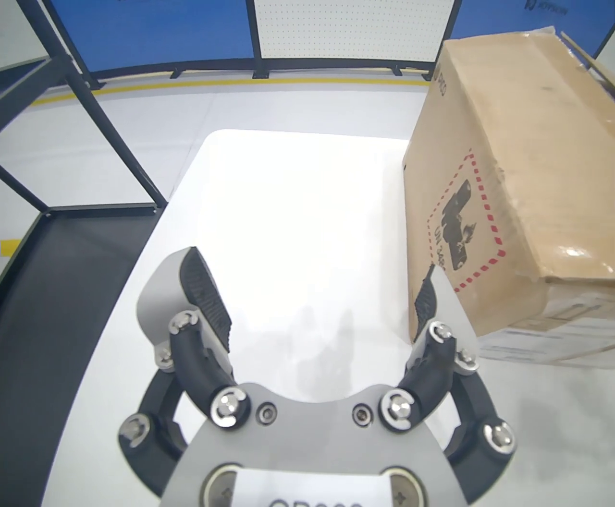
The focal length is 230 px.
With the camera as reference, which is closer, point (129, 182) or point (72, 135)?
point (129, 182)

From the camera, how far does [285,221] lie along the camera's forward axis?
1.042 feet

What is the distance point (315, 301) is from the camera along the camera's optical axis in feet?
0.851

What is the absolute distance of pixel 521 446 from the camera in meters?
0.184

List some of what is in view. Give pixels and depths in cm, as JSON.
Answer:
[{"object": "box", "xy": [500, 158], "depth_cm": 12.2}]

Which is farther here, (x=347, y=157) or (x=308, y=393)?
(x=347, y=157)

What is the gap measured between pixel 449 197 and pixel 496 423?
173 mm

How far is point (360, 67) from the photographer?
189.3 cm

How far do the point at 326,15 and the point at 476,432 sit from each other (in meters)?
2.338

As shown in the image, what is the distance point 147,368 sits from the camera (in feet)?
0.718

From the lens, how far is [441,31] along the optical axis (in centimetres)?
165.1

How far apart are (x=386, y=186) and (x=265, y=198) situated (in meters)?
0.183

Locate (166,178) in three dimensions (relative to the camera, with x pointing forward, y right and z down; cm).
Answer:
(121.2, -79.8, -40.7)

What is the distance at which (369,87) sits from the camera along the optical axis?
1817mm

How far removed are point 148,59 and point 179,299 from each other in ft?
8.296

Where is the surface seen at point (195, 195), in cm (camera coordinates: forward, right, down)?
(34.2, -17.8, -8.9)

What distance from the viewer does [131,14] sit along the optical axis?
4.580ft

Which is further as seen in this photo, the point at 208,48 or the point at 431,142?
the point at 208,48
